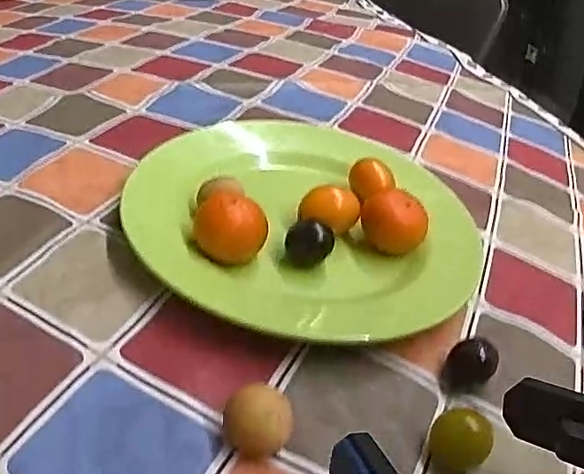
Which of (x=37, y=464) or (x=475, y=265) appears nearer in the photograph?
(x=37, y=464)

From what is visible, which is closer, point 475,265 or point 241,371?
point 241,371

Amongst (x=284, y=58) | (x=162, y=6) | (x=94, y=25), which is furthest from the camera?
(x=162, y=6)

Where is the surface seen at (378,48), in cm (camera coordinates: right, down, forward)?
(12.9, -25.8, 71.8)

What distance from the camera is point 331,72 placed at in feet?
1.969

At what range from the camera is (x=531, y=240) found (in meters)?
0.382

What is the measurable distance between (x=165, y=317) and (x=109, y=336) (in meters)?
0.030

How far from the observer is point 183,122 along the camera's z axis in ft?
1.452

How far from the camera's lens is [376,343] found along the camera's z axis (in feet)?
0.891

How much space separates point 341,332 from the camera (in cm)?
24.9

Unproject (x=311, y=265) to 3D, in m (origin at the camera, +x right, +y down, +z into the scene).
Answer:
(0.011, 0.016, 0.301)

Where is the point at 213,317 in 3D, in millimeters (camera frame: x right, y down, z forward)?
(-39, 40, 269)

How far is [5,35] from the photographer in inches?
25.17

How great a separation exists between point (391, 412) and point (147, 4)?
762 mm

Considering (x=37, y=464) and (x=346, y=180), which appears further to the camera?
(x=346, y=180)

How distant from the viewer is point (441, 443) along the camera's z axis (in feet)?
0.699

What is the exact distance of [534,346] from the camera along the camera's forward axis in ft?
0.956

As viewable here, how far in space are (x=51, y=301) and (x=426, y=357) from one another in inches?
7.71

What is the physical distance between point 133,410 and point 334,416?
0.089 metres

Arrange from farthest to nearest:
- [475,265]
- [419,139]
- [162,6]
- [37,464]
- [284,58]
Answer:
[162,6] > [284,58] > [419,139] > [475,265] > [37,464]

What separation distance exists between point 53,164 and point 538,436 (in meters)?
0.354

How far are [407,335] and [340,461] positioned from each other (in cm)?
15.0

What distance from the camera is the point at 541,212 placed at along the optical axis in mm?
421
